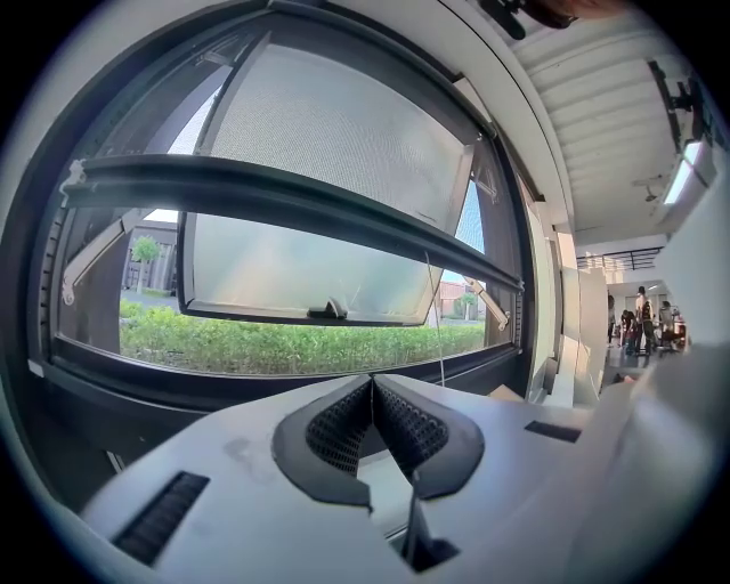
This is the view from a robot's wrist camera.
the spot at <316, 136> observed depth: 13.5 inches.
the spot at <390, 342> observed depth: 51.9 inches.
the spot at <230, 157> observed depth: 10.9 inches.
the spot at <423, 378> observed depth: 7.3 inches.
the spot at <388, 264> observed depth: 22.0 inches.
